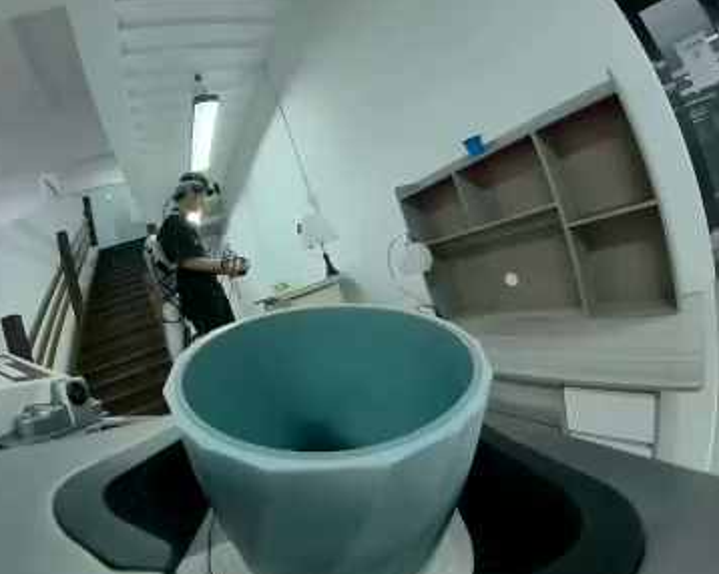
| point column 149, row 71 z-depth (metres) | 1.60 |
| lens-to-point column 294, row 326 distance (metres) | 0.10 |
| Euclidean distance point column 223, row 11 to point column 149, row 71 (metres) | 0.70 |
